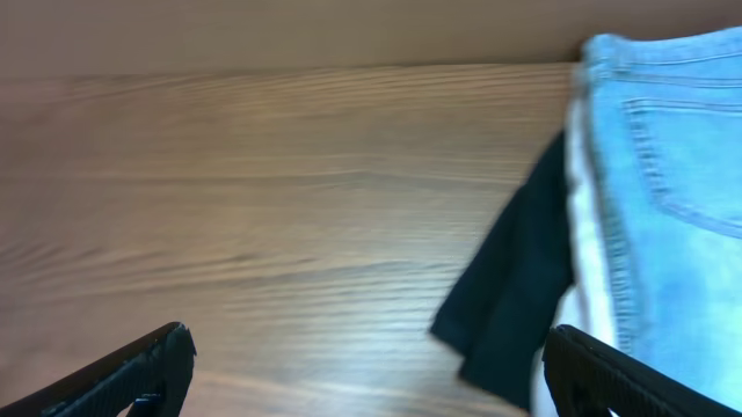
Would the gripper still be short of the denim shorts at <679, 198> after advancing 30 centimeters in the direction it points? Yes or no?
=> No.
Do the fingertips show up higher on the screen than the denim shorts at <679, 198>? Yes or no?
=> No.
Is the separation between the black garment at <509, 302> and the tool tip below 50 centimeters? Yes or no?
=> Yes.
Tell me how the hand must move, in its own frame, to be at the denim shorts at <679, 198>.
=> 9.8 inches right, then 1.9 inches down, then 8.1 inches forward.
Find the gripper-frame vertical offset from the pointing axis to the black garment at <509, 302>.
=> 5.8 inches down.
